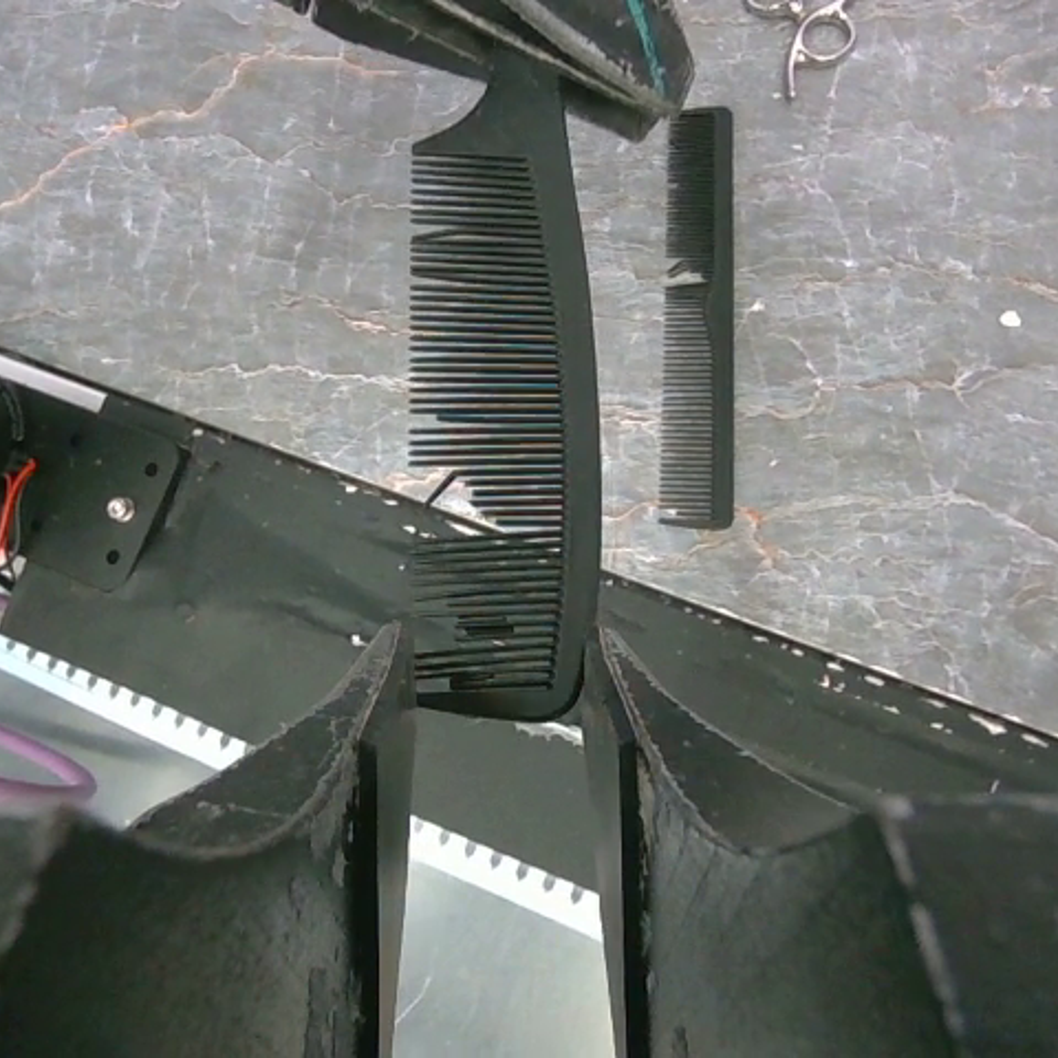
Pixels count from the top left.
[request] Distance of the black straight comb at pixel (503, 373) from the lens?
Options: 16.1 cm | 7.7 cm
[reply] 16.1 cm
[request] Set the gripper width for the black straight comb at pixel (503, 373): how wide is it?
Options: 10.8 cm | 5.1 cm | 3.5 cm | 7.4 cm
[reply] 3.5 cm
